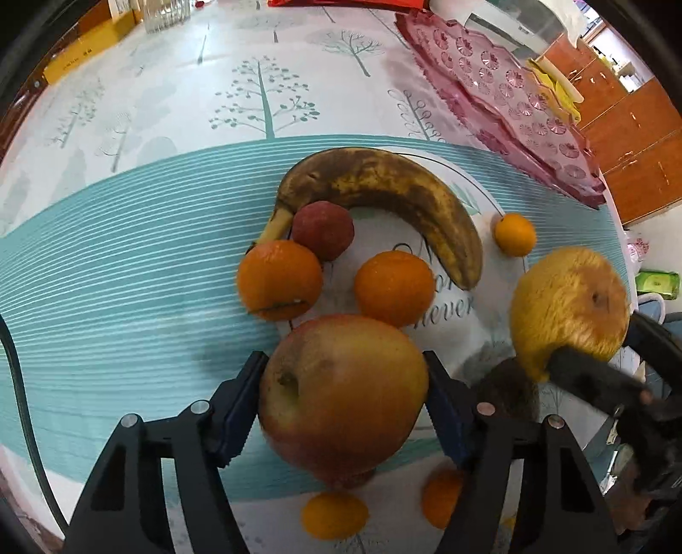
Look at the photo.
> When you look at this picture and think about how far things are from the camera, which would you say is nearer, the spot at x=400, y=437 or the spot at x=304, y=98?
spot at x=400, y=437
> I'd like the distance from the camera to the spot at x=260, y=88. (Unit: m) Just the number.
0.165
> Tell me how far into the scene the spot at x=174, y=419 sits, measured from the camera. (Unit: m) Just the number.
0.066
> Depth to the spot at x=230, y=193, please. (Unit: m) Just the number.
0.145
> Am I right that the spot at x=382, y=170 is closer to the camera than the spot at x=380, y=426, or not?
Nope
